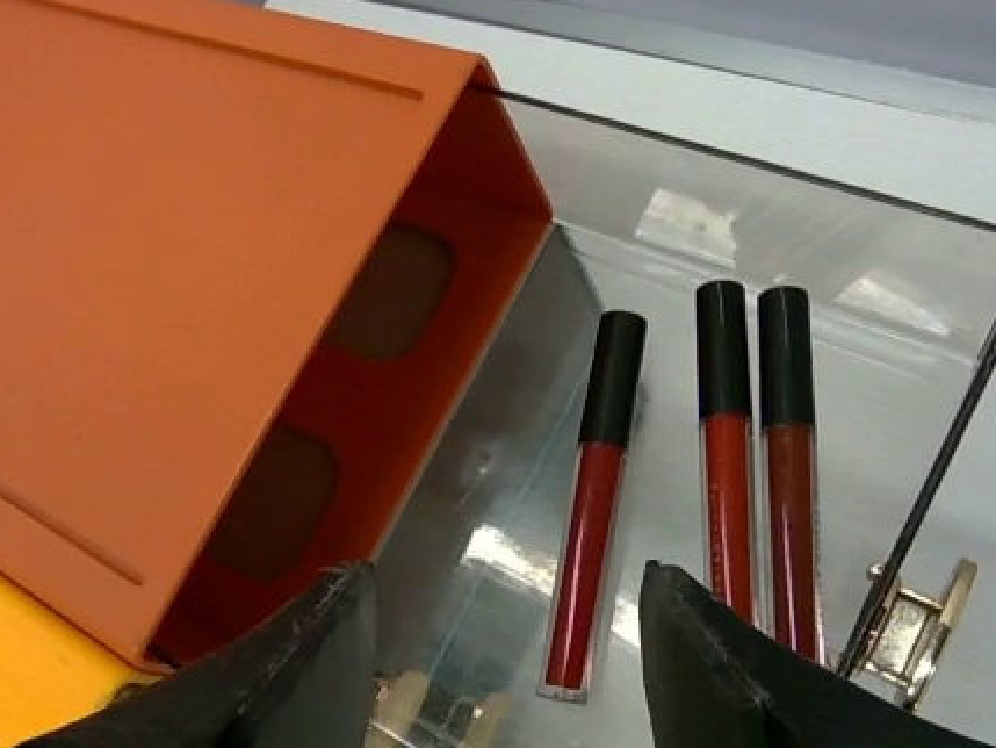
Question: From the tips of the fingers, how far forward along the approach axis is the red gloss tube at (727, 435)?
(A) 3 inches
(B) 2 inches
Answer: A

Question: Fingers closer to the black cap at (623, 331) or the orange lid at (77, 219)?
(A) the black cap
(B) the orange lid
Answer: A

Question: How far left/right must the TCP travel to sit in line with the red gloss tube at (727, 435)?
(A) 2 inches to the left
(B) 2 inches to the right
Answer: B

